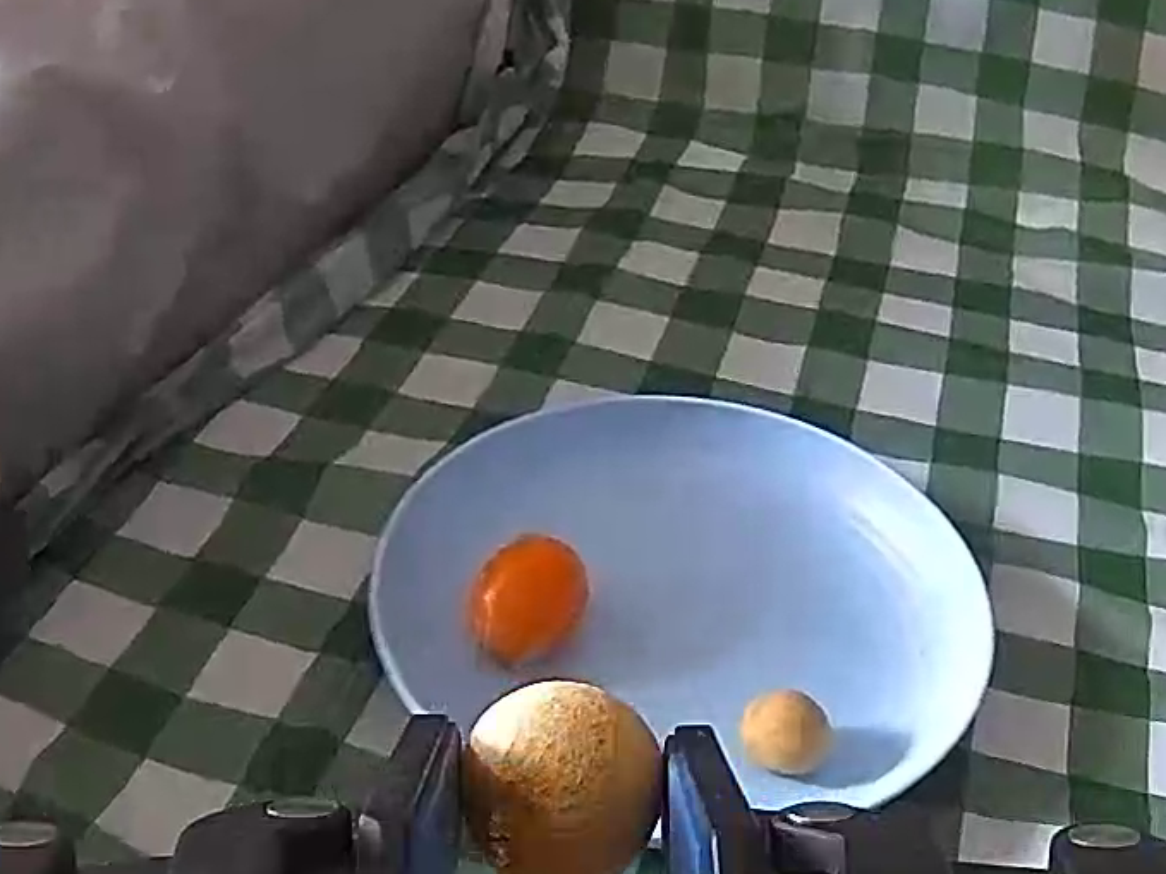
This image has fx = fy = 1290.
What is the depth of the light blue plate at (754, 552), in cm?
41.8
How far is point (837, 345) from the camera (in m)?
0.555
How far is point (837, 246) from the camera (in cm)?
62.2
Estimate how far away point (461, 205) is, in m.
0.637
